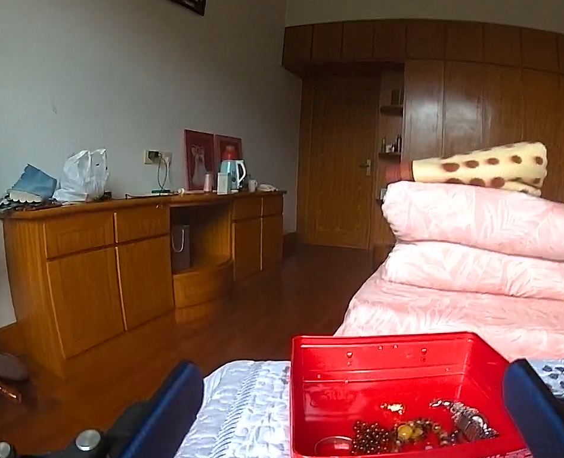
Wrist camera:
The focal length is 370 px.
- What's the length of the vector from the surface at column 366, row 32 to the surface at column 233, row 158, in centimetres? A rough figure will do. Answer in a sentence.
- The straight-line distance between the surface at column 366, row 32 and the surface at column 233, row 158 is 202 centimetres.
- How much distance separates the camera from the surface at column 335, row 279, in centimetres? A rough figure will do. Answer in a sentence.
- From the viewpoint of this photo, the surface at column 335, row 279 is 289 centimetres away.
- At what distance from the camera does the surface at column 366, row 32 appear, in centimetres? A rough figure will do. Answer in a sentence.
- In camera coordinates, the surface at column 366, row 32 has a depth of 342 centimetres.
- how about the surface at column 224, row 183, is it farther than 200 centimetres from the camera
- yes
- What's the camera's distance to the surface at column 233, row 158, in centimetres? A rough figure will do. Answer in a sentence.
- The z-distance from the camera to the surface at column 233, row 158 is 290 centimetres.
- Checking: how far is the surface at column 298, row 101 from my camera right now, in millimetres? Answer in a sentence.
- The surface at column 298, row 101 lies at roughly 4314 millimetres from the camera.
